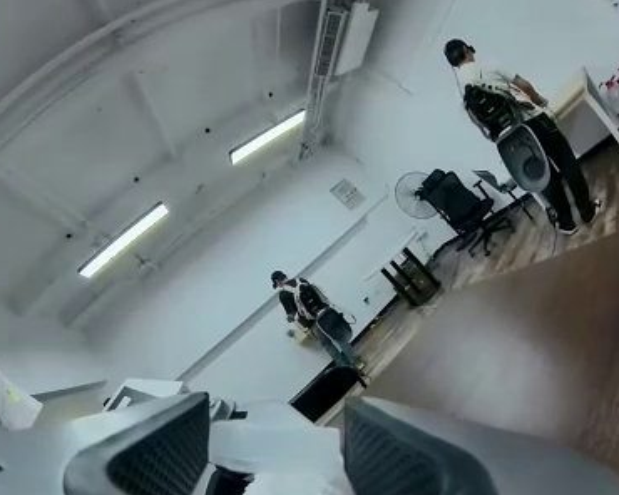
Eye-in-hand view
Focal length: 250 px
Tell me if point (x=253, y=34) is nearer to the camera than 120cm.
No
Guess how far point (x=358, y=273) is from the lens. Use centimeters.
402.7cm
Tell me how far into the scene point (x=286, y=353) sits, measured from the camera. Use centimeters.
346.9cm
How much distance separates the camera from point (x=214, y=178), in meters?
3.511m
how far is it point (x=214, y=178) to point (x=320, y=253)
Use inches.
77.6in
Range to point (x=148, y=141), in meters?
2.298m
